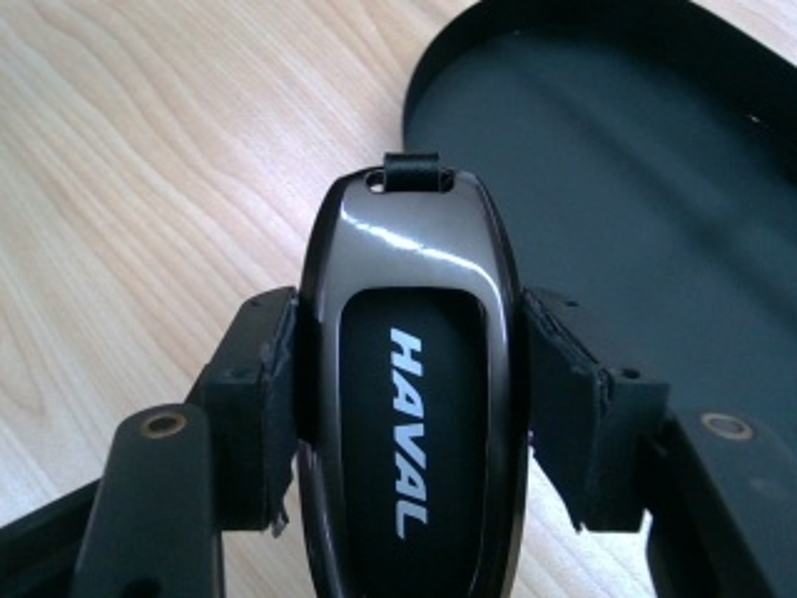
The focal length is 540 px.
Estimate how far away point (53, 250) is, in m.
0.24
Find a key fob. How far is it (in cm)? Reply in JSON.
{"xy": [412, 407], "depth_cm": 8.6}
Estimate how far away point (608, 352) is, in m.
0.07
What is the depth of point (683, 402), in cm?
21.0
